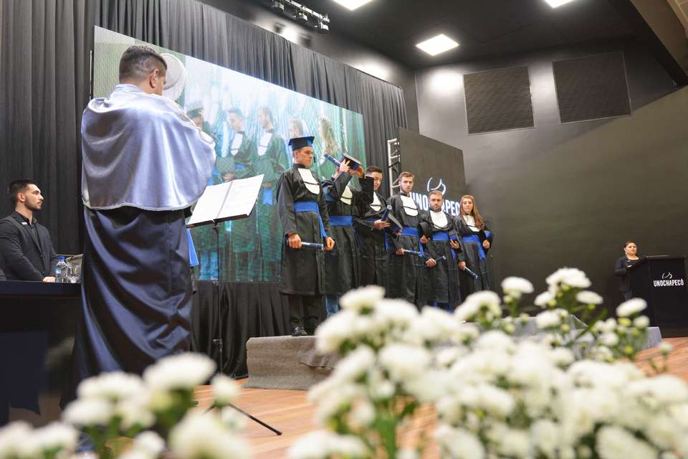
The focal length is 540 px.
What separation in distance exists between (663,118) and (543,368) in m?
9.55

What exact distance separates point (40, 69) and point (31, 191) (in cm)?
124

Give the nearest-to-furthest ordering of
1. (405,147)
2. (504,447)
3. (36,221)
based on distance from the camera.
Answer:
(504,447), (36,221), (405,147)

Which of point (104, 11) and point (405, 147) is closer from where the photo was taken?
point (104, 11)

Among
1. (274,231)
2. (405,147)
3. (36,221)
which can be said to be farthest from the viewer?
(405,147)

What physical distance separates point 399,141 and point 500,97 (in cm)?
290

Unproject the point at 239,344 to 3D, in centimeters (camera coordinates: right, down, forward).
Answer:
(-95, 104, 494)

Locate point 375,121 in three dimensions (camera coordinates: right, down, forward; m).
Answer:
(0.49, -1.65, 8.32)

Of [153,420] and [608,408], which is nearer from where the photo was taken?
[153,420]

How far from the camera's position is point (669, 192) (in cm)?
828

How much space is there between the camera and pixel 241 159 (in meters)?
5.91

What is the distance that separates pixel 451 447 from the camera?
34 cm

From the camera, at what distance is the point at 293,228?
165 inches

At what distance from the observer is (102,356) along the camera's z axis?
181 centimetres

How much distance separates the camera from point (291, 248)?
13.7 ft

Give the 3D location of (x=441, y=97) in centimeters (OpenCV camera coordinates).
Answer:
(174, -233, 966)

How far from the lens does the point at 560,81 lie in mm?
9109

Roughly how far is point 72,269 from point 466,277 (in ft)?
16.7

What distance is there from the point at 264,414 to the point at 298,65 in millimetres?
5485

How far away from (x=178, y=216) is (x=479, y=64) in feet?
28.3

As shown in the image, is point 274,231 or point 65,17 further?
point 274,231

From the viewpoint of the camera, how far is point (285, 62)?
7.00 m

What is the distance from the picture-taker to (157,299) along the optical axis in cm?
189
